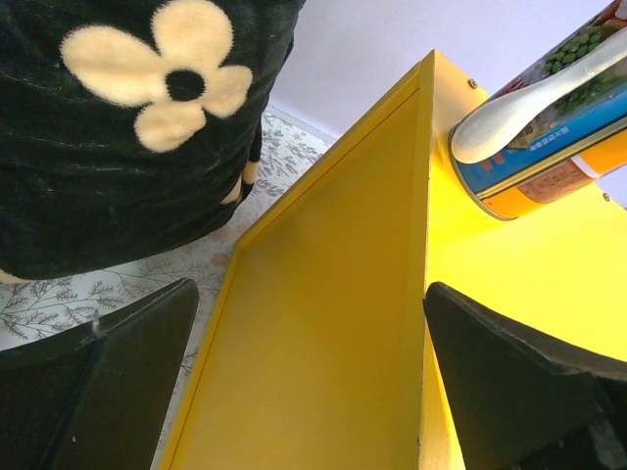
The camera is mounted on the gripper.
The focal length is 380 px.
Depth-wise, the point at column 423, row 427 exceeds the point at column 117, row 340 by 1.3 inches.
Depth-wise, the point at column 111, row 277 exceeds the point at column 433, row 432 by 11.3 inches.
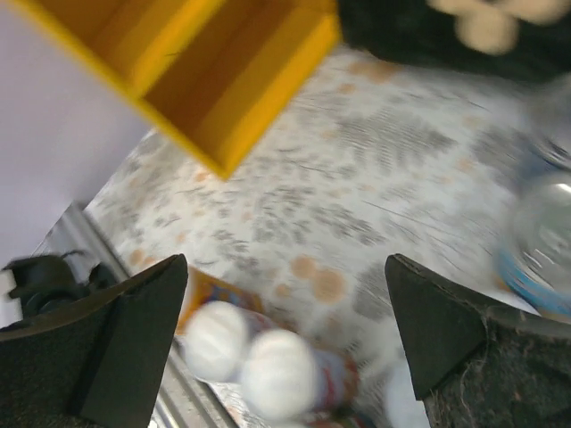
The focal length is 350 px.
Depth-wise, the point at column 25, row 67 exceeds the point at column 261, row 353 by 11.3 inches.
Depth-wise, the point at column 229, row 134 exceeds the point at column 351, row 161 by 4.5 inches.
